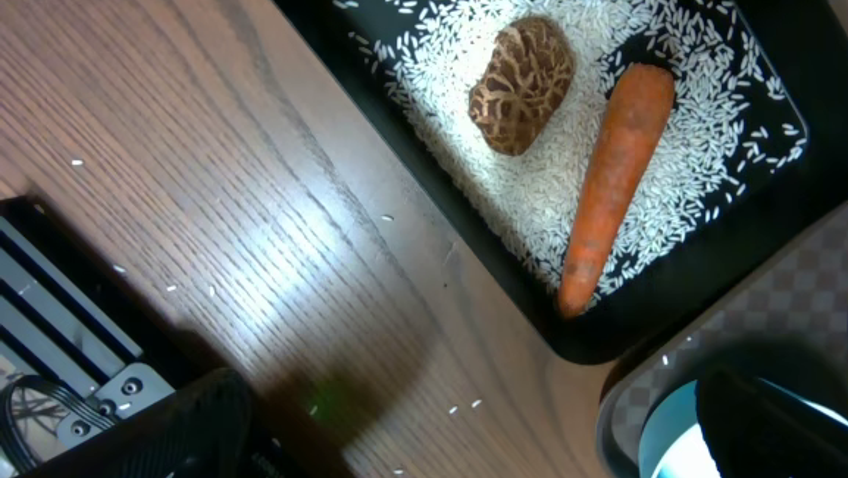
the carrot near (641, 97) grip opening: 2 centimeters
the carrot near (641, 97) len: 13 centimeters
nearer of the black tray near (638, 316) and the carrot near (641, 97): the carrot
